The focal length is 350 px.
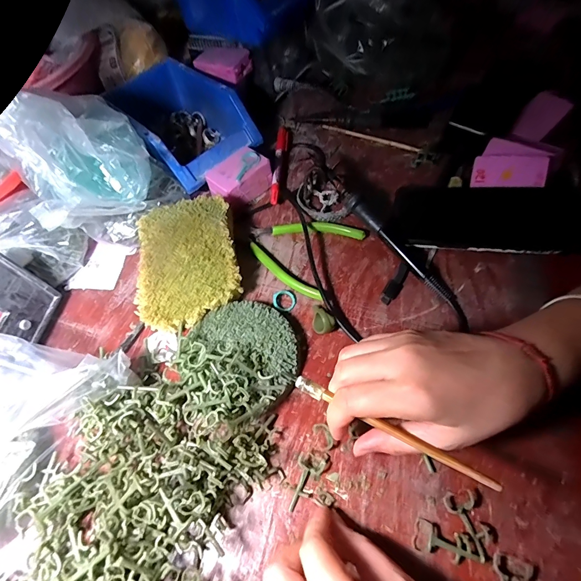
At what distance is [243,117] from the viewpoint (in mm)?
427

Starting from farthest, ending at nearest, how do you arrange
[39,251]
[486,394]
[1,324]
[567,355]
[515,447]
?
[39,251]
[1,324]
[515,447]
[567,355]
[486,394]

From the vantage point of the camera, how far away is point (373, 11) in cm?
45.2

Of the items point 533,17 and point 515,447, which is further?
point 533,17

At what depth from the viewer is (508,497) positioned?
25.2cm

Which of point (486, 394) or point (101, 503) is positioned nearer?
point (486, 394)

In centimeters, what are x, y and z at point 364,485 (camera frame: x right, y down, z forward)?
(5.6, 14.7, 26.2)

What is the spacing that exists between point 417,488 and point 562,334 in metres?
0.153

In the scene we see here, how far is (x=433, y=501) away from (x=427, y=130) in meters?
0.442

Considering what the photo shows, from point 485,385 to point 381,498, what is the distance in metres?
0.120

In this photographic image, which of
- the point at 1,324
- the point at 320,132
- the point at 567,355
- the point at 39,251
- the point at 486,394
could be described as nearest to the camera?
the point at 486,394

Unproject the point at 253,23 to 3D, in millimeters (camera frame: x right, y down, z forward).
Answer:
(-45, -324, 420)

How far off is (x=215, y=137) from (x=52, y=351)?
1.146 feet

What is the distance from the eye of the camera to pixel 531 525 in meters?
0.242

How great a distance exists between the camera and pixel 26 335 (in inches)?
12.83

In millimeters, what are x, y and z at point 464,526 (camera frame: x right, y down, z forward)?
(122, 166, 243)

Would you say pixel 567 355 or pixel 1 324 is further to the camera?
pixel 1 324

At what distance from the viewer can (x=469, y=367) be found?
8.34 inches

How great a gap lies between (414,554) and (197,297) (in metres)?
0.259

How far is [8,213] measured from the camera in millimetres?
341

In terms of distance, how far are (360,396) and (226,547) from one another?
0.499 feet

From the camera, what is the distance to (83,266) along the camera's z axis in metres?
0.392

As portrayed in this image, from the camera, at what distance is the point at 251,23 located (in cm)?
42.1
